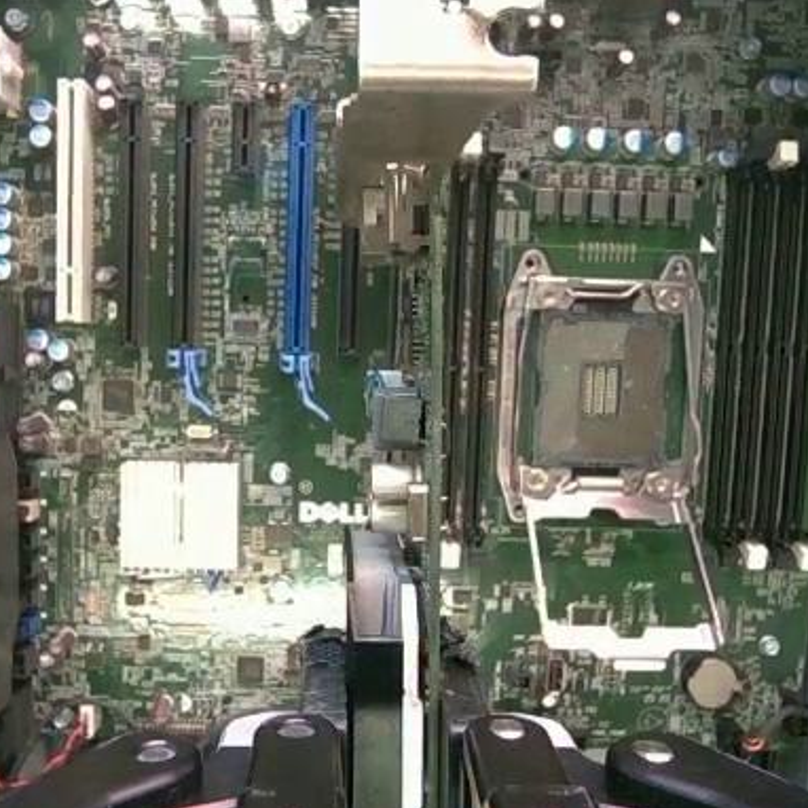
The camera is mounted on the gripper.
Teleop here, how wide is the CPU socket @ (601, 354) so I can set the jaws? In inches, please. 3.0 inches
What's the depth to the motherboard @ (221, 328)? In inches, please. 12.3 inches
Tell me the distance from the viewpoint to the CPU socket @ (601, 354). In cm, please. 31.4 centimetres
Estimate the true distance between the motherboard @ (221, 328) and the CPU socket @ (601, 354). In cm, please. 14.4 centimetres
